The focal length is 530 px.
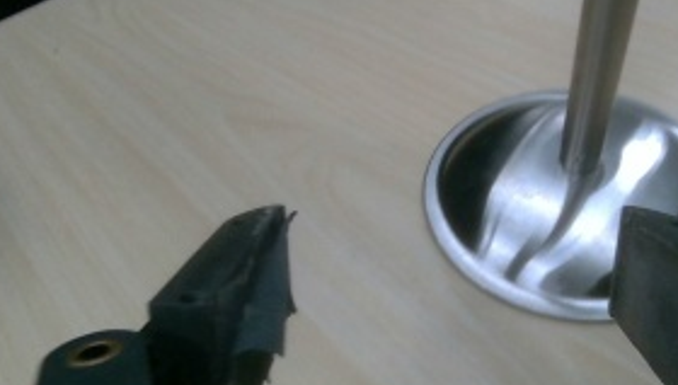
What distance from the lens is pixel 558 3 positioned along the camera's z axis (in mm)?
342

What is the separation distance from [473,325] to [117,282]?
0.565 feet

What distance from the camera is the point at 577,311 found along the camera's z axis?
7.98 inches

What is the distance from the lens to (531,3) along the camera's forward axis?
34.8 cm

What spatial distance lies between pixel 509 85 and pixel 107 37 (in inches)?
12.15

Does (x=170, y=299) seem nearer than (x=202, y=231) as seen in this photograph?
Yes

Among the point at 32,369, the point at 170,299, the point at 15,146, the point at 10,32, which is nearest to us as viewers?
the point at 170,299

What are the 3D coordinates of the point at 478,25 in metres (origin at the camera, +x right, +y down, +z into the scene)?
(0.093, -0.112, 0.344)

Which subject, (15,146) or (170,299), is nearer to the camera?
(170,299)

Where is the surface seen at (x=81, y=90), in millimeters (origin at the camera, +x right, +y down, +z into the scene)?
(-176, -70, 387)

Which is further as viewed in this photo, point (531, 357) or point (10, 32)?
point (10, 32)

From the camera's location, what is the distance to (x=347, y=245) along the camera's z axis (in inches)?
9.94

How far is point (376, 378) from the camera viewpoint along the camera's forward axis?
208mm

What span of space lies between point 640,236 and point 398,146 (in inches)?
8.15

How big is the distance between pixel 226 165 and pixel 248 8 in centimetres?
16.6

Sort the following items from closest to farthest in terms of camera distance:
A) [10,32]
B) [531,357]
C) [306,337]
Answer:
[531,357] → [306,337] → [10,32]

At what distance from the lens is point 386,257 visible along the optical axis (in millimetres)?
244

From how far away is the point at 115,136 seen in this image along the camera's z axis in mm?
346

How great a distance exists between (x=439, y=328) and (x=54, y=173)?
9.85 inches

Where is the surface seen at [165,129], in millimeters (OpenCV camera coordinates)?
(-105, -39, 339)

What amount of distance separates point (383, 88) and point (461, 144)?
0.073 m

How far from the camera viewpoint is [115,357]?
6.6cm

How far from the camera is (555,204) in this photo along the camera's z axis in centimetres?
23.4
